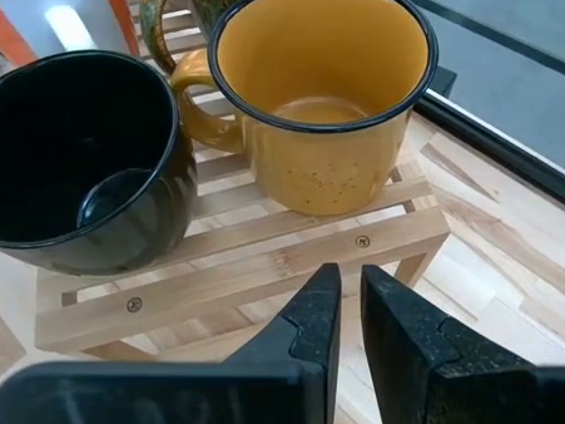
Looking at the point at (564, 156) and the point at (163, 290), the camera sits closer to the point at (163, 290).
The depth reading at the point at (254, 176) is 27 cm.
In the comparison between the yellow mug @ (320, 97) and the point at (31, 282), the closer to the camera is the yellow mug @ (320, 97).
